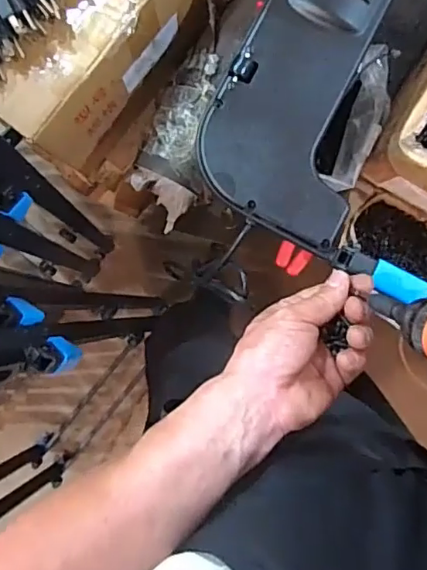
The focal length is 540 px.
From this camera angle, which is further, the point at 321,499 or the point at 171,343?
the point at 171,343

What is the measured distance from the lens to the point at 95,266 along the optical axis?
4.562 feet

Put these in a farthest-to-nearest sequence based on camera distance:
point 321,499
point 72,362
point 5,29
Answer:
point 72,362
point 5,29
point 321,499

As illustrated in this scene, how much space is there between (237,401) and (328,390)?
3.46 inches

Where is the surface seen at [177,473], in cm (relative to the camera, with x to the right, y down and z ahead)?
(-2.7, 13.0, 41.8)

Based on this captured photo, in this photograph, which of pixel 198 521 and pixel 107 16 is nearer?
pixel 198 521

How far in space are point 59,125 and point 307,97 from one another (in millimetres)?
255

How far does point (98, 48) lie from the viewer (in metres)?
0.49

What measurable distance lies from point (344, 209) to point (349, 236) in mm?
195

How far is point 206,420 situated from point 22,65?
36.9cm

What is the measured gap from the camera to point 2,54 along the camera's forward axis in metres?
0.48

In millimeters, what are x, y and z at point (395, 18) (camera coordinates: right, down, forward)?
(276, -402, 758)

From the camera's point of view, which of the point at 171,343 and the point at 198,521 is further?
the point at 171,343

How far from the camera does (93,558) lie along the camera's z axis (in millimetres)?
394

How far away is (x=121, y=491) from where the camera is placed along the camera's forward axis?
0.41 metres

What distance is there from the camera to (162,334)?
3.562ft

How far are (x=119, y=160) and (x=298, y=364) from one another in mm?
446

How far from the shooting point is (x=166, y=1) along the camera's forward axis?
52.7 cm

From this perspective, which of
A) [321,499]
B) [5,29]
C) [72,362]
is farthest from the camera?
[72,362]

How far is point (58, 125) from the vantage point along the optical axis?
1.712ft

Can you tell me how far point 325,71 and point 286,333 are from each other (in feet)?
0.88

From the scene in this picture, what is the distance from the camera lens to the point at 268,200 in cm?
51.9

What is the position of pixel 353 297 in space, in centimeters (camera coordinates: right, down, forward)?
(11.4, 0.6, 45.8)
